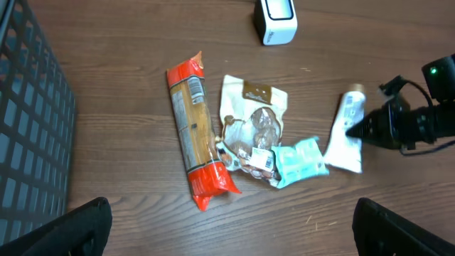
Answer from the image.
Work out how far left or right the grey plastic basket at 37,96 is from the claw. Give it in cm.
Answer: That's 22.4 cm to the left.
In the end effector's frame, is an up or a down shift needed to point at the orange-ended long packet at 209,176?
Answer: Move the gripper down.
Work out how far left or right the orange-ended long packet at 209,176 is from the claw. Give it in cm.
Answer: That's 3.2 cm to the left.
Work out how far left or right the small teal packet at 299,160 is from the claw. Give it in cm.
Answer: That's 14.2 cm to the right.
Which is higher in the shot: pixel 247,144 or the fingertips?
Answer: In the shot, pixel 247,144 appears higher than the fingertips.
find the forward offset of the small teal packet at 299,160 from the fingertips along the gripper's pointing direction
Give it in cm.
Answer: Around 31.5 cm to go.
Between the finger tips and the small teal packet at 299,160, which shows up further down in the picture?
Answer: The finger tips are further down in the picture.
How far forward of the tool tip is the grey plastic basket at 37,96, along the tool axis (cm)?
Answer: About 18.6 cm along the axis.
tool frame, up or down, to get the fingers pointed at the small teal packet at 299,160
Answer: It's down in the gripper's frame.
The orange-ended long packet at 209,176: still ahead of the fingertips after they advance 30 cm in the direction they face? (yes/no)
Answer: No
